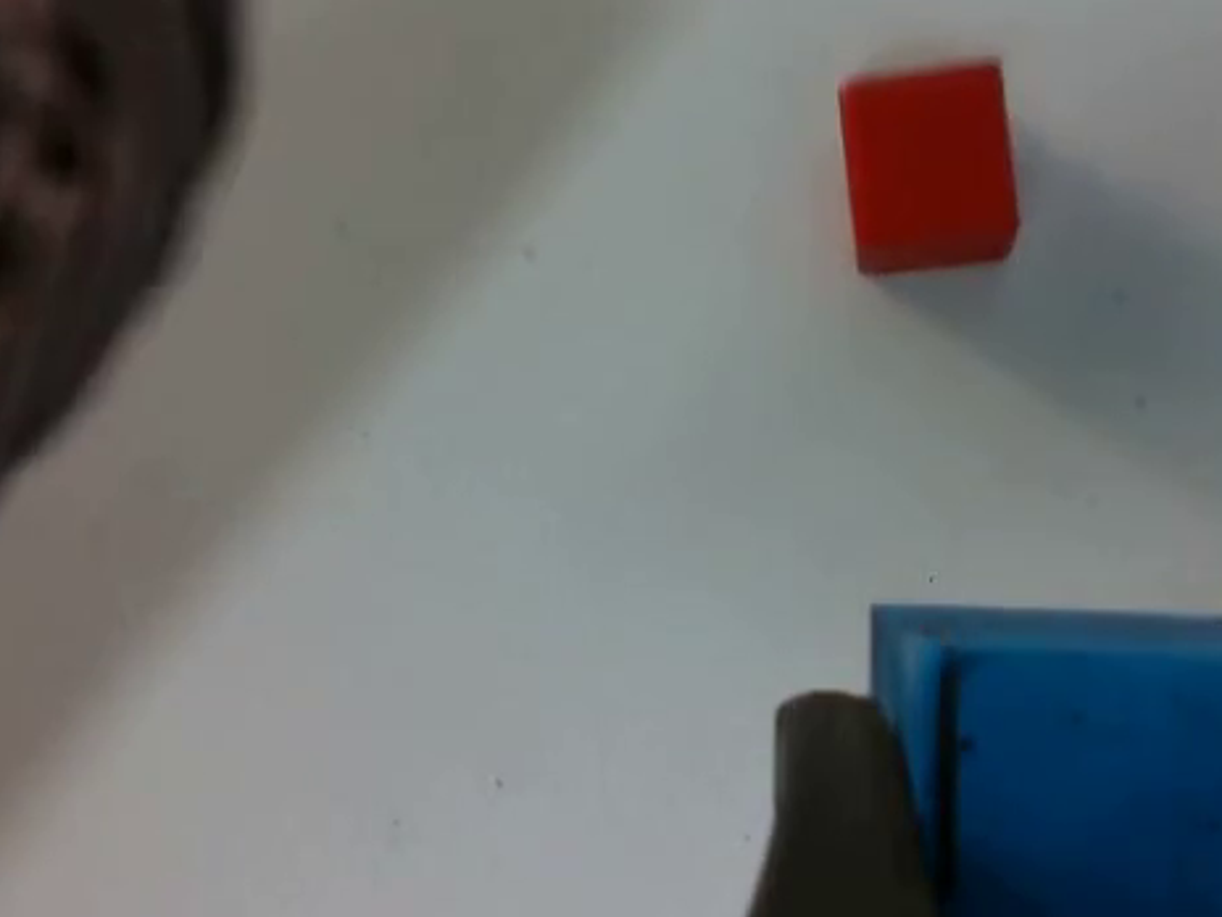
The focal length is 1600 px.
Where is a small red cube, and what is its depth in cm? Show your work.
Pixel: (930, 177)
Opposite edges: (918, 74), (941, 265)
Size in the image = √((941 - 918)² + (265 - 74)²) = 192 px
Physical size ≈ 3.6 cm
Distance = focal length · physical size / size in the image = 1600 · 3.6 / 192 = 30.0 cm
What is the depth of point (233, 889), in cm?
30.7
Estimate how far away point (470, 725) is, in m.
0.306
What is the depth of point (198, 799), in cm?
31.0
